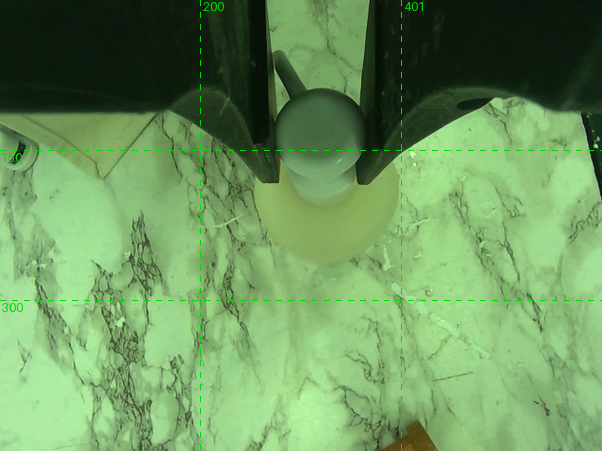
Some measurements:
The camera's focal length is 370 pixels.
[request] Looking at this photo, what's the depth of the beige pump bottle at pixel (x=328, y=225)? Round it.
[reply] Approximately 18cm.
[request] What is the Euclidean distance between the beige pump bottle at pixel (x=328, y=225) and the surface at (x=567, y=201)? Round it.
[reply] Approximately 23cm.
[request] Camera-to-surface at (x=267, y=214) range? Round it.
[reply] Approximately 19cm.
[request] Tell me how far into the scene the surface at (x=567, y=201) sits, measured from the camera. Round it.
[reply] Approximately 29cm.
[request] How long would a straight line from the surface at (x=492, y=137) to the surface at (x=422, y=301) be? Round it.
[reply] Approximately 15cm.
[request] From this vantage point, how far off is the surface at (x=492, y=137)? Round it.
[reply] Approximately 31cm.
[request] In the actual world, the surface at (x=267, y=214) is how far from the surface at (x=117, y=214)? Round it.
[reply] Approximately 19cm.
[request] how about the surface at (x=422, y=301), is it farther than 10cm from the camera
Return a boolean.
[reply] True
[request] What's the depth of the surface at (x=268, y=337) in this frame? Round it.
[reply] Approximately 29cm.
